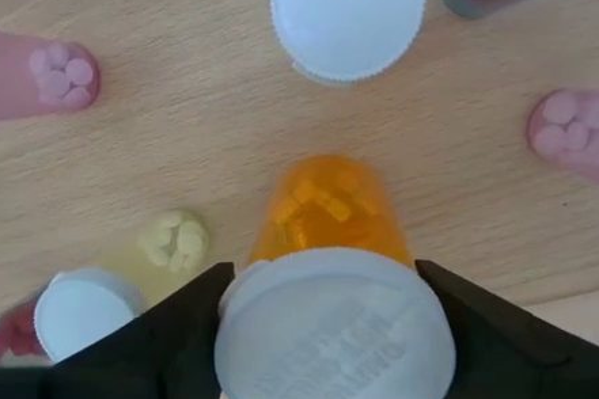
The Euclidean distance from the gripper fingertips to the ribbed white cap seen at (333, 333) is 3.3 cm.
